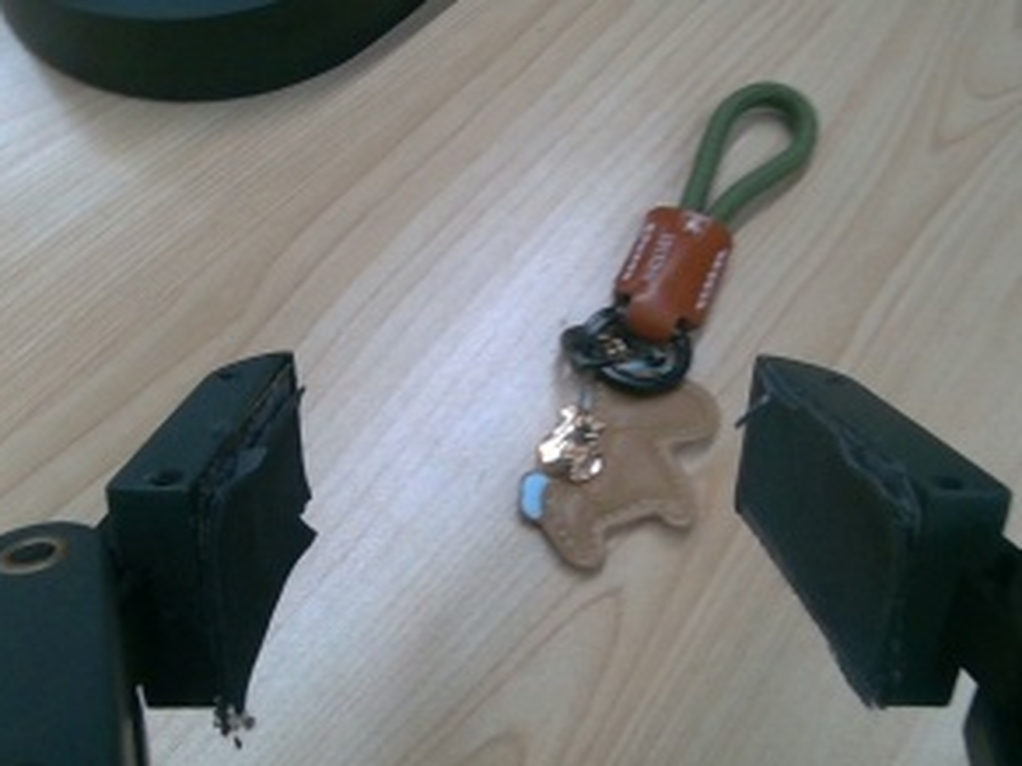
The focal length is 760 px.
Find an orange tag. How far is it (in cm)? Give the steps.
Pixel: (670, 281)
Edges: (629, 258), (717, 293)
Apparent size = √((717 - 629)² + (293 - 258)²) = 95 px
Real size ≈ 2.5 cm
Distance = focal length × real size / apparent size = 760 × 2.5 / 95 = 20.0 cm
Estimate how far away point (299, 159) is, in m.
0.229
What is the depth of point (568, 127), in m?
0.236
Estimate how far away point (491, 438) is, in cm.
19.4
